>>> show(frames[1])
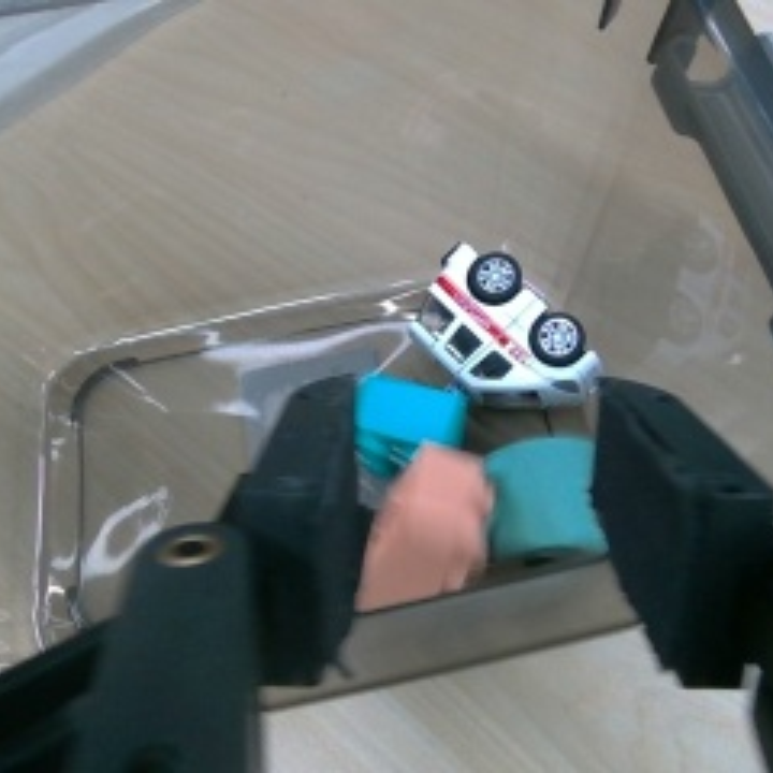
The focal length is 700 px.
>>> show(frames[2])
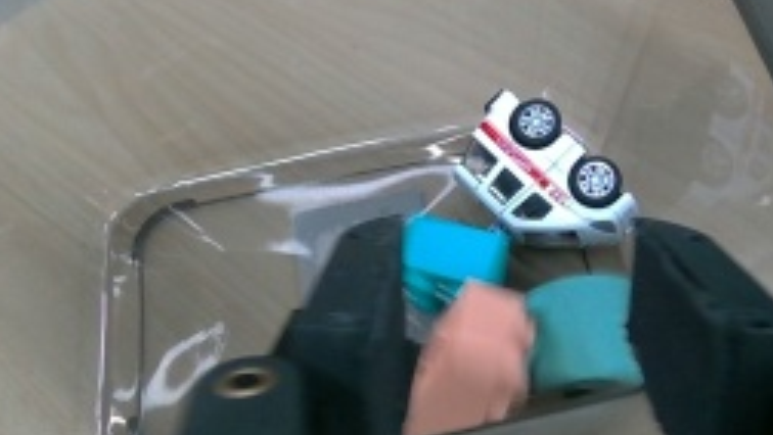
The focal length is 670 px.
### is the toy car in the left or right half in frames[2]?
Right

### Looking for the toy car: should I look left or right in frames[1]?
Right

